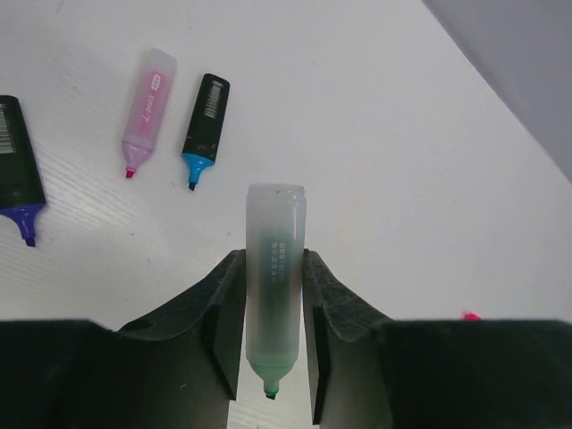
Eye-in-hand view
the point at column 451, row 86 distance to camera = 18.0 in.
the point at column 177, row 60 distance to camera = 11.3 in.
the point at column 353, row 159 distance to camera = 14.7 in.
